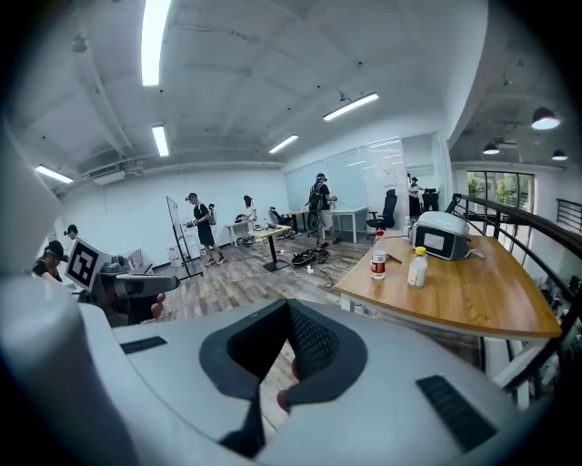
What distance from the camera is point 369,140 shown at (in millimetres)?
2953

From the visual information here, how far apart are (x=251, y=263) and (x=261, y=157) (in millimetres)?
4145

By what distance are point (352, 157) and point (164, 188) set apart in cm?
577.6

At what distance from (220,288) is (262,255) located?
1422 mm

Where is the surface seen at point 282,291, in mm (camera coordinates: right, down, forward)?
(-91, 838, 1825)

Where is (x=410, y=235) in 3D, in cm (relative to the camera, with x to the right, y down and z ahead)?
(79.1, 2.5, 72.7)

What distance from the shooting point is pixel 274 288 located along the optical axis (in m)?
1.918

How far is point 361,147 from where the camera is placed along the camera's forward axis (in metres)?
3.200

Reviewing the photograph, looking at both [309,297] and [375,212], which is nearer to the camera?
[309,297]

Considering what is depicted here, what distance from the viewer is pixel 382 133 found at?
2.642 metres

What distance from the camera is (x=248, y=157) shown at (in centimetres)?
467.7

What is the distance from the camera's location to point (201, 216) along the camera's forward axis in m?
2.765

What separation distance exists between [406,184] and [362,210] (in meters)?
1.290

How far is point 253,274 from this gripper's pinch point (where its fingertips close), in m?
2.537

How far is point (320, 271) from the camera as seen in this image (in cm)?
216.2

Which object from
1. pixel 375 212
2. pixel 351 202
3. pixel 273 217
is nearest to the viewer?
pixel 375 212

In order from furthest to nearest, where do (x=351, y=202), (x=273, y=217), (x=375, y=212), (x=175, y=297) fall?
(x=273, y=217), (x=351, y=202), (x=375, y=212), (x=175, y=297)

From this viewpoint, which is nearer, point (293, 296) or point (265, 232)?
point (293, 296)

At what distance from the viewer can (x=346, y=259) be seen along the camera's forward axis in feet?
7.784

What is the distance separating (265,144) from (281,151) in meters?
0.802

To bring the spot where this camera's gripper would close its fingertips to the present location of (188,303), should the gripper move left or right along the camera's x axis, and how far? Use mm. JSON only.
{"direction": "left", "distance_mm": 1537}

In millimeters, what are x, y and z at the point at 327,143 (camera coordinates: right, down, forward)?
(1242, -2815, 3884)

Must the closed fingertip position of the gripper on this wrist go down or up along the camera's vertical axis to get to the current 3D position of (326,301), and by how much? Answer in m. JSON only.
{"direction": "down", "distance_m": 0.766}

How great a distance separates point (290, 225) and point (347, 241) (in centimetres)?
295.9

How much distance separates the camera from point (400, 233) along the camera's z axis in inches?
40.67

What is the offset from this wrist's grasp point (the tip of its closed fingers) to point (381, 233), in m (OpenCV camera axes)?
(0.409, -0.044, 0.428)

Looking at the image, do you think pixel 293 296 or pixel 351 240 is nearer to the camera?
pixel 293 296
